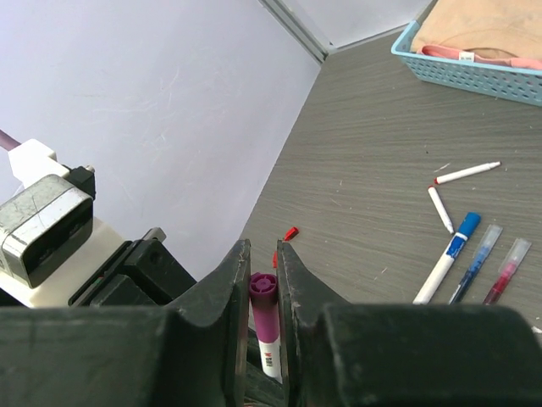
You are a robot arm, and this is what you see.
Query: If you measured from the camera, would the surface at <494, 178> or the surface at <217, 35> be closer?
(a) the surface at <217, 35> (b) the surface at <494, 178>
Result: b
Query: Estimate the camera's range to the surface at <452, 191>.
(a) 449 millimetres (b) 821 millimetres (c) 245 millimetres
Result: a
Query: What's the distance from my viewpoint to the surface at <425, 387>?
(a) 15 millimetres (b) 8 millimetres (c) 4 millimetres (d) 29 millimetres
Result: d
Query: Give me the depth of the surface at <78, 218>.
(a) 506 millimetres (b) 161 millimetres (c) 898 millimetres (d) 286 millimetres
Result: b
